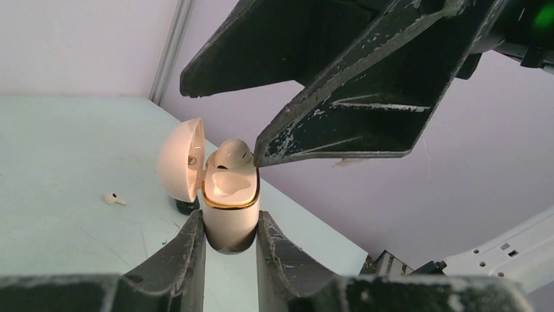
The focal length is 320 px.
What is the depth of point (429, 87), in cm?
13.4
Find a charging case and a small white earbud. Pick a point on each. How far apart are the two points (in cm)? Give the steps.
Charging case: at (227, 186), depth ≈ 12.1 cm
Small white earbud: at (234, 156), depth ≈ 13.3 cm
Difference in the image plane ≈ 1.2 cm
Depth difference = 13.3 − 12.1 = 1.2 cm
Total distance = √(difference in the image plane² + depth difference²) = √(1.2² + 1.2²) = 1.7 cm
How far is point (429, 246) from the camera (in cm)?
66.0
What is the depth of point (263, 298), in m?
0.104
